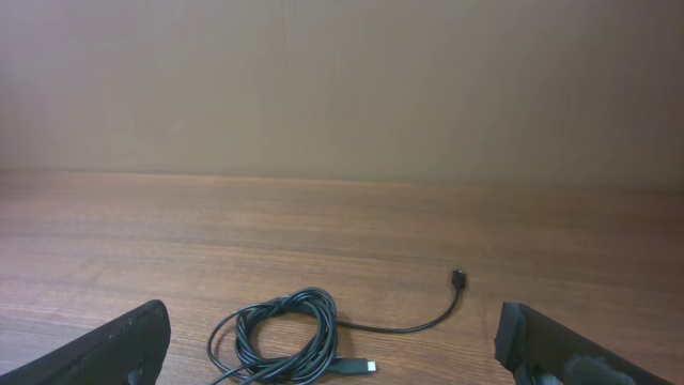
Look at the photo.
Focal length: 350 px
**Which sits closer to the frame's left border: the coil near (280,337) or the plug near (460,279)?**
the coil

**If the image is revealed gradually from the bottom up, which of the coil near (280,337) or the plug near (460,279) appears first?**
the coil

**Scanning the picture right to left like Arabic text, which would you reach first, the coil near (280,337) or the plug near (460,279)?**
the plug

